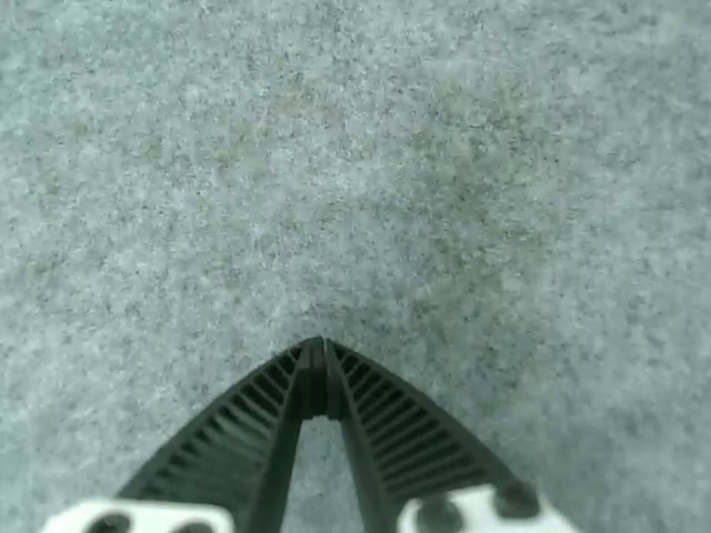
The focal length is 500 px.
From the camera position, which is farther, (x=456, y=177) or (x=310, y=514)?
(x=456, y=177)

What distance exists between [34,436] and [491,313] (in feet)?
0.464

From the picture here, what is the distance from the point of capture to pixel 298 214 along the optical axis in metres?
0.167

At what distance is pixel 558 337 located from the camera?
15.8cm

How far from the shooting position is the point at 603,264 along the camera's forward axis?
165 millimetres

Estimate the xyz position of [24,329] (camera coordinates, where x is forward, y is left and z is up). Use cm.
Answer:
(15.5, 10.1, -1.9)

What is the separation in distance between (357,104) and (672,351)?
13.1 centimetres

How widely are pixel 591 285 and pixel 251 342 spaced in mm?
110

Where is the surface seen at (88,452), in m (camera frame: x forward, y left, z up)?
(0.145, 0.077, -0.053)

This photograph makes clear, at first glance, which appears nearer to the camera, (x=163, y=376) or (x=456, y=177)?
(x=163, y=376)

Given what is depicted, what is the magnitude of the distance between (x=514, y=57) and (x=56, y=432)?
0.196 metres

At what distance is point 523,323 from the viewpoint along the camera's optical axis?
0.522 ft

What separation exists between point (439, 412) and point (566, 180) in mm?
109

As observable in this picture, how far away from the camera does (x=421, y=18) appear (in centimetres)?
19.0

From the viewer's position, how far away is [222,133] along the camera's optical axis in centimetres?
17.5

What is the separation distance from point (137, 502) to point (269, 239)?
10.0 centimetres

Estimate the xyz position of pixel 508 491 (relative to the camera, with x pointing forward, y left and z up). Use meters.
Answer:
(0.078, -0.024, -0.035)

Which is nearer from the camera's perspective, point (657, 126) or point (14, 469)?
point (14, 469)

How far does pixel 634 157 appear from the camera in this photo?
0.176 m

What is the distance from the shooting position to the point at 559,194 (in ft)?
0.563

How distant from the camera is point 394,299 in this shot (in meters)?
0.160
